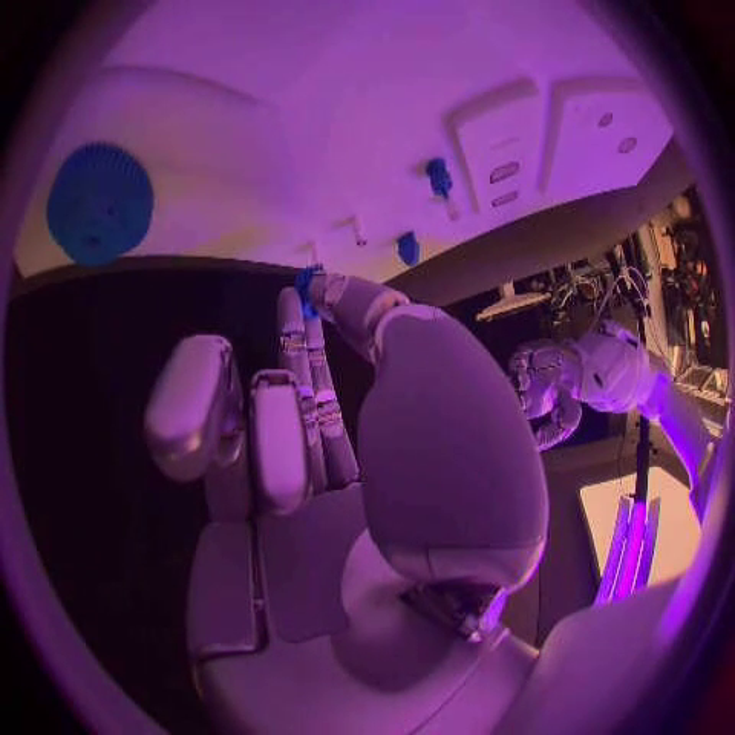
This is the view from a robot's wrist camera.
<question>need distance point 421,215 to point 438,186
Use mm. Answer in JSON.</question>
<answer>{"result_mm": 55}</answer>
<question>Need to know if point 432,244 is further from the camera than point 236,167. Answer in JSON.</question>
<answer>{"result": true}</answer>
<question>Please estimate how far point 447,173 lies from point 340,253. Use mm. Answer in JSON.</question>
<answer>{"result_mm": 115}</answer>
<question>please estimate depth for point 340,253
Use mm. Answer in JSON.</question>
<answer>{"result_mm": 189}</answer>
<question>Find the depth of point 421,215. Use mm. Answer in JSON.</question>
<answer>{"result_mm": 157}</answer>
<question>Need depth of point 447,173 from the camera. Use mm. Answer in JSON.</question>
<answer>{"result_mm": 102}</answer>
